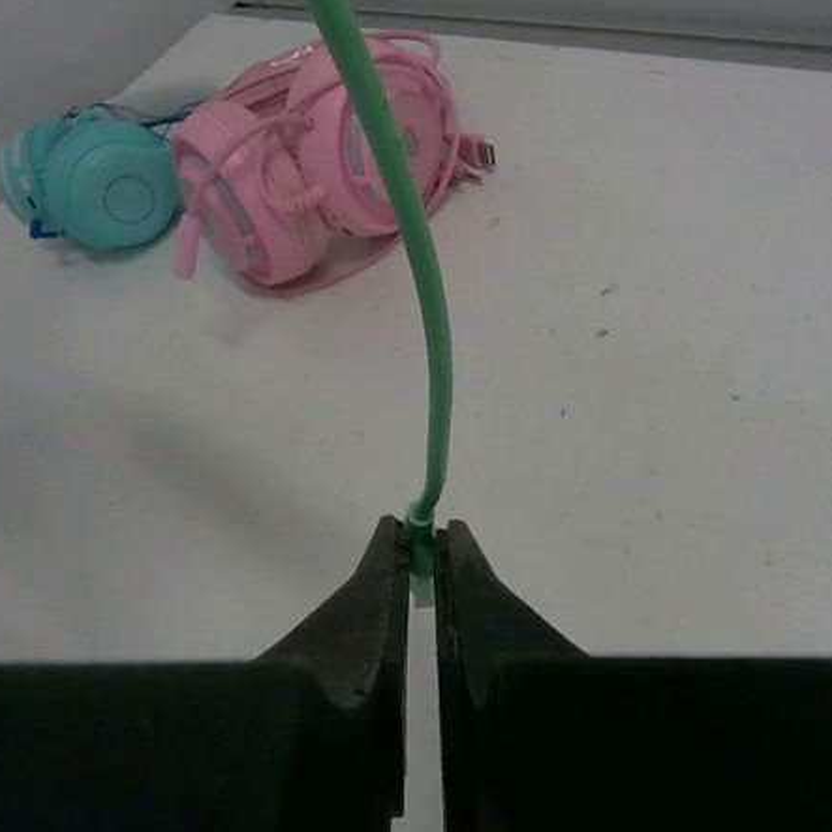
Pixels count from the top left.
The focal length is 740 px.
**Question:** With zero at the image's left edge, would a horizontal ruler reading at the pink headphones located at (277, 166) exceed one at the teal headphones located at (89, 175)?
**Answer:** yes

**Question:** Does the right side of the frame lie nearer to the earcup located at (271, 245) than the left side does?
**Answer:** no

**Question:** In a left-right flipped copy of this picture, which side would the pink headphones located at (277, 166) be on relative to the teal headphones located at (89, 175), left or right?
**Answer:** left

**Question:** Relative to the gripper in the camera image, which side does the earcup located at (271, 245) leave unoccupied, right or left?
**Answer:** right

